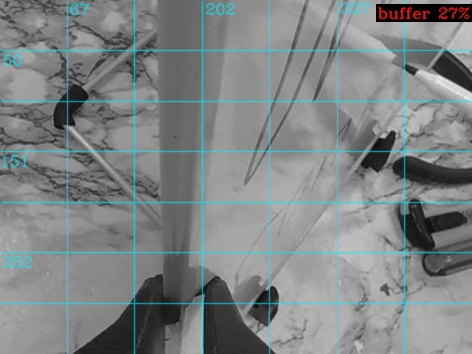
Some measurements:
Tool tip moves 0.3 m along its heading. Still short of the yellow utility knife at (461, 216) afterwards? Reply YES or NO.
NO
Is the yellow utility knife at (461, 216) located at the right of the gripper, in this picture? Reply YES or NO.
YES
